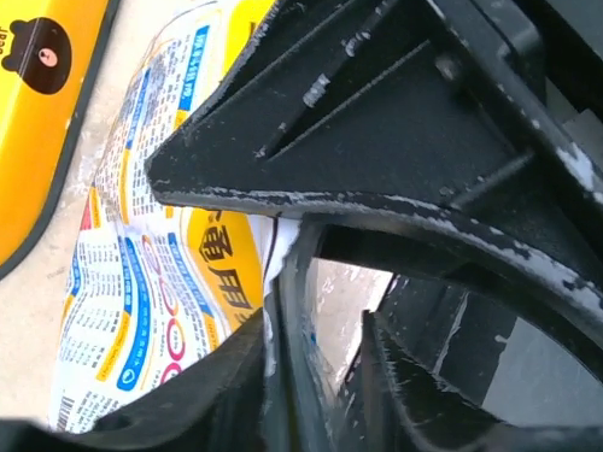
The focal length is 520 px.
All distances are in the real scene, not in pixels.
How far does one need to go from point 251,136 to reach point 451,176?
0.048 metres

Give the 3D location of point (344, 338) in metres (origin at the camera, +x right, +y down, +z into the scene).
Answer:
(0.035, 0.089, 0.408)

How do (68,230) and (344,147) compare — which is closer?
(344,147)

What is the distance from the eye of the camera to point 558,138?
72 millimetres

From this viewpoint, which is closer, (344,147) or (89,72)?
(344,147)

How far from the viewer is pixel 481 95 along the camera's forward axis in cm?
8.7

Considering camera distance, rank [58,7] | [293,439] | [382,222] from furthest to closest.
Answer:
[58,7]
[293,439]
[382,222]

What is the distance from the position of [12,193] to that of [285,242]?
0.308 metres

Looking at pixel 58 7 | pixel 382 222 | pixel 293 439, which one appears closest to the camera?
pixel 382 222

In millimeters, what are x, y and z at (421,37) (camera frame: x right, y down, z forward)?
(23, -36, 98)

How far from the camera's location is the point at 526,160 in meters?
0.080

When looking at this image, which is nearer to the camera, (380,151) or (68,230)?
(380,151)

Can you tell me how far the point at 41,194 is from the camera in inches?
15.17

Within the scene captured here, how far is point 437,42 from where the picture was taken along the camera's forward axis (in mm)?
94

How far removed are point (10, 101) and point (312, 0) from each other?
315 millimetres

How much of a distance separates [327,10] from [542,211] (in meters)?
0.063

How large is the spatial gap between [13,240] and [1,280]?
0.030 metres

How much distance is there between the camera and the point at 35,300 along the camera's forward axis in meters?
0.382

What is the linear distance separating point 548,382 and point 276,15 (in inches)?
16.22

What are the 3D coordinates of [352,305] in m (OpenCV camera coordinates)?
(0.042, 0.064, 0.414)

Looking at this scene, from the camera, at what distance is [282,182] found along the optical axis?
0.359ft

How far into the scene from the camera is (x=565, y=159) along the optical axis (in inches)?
2.79

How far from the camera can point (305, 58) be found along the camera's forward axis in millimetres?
111
